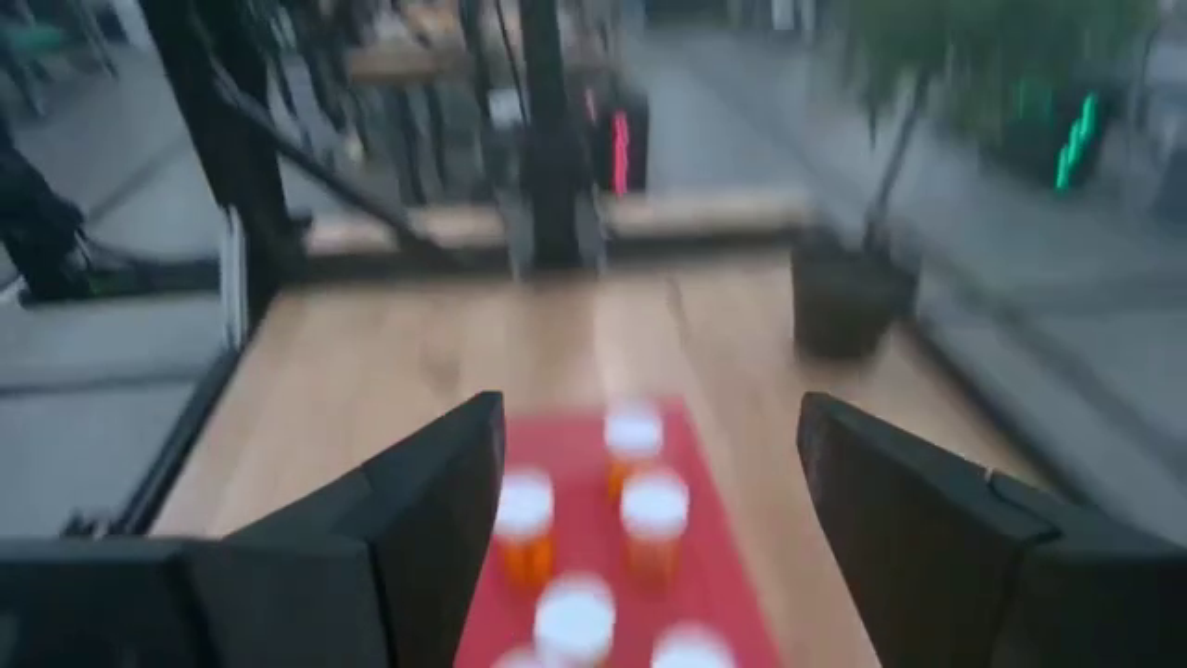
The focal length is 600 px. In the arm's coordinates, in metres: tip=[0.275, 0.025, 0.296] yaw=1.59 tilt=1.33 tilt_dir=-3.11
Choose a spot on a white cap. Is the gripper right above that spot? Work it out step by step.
White cap: pixel (575, 609)
Going straight down, the gripper lands: below the image
Gap right in the image ≈ -0.028 m
Gap up in the image ≈ 0.097 m
Image right, in the arm's axes = (cos(yaw), sin(yaw)) = (cos(1.59), sin(1.59)) = (-0.019, 1.000)
Image up, in the arm's axes = (-sin(yaw), cos(yaw)) = (-1.000, -0.019)
Move = gap right × image right + gap up × image up = -0.028 × (-0.019, 1.000) + 0.097 × (-1.000, -0.019) = (-0.096, -0.030) m
Target = tip + move = (0.275, 0.025) + (-0.096, -0.030) = (0.179, -0.005) m
Distance to move = √((-0.096)² + (-0.030)²) = 0.101 m
Lined up (within 0.02 m)? 0.101 ≥ 0.02, so no
